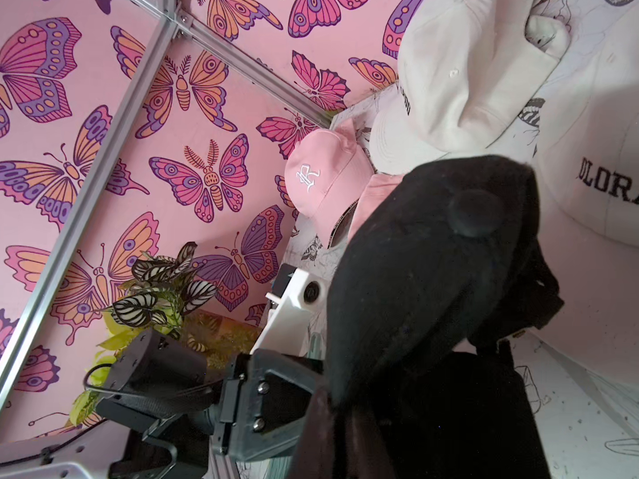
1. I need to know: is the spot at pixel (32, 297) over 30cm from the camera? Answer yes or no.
Yes
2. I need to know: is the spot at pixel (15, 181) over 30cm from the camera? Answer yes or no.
Yes
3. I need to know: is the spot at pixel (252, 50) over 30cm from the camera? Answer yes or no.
Yes
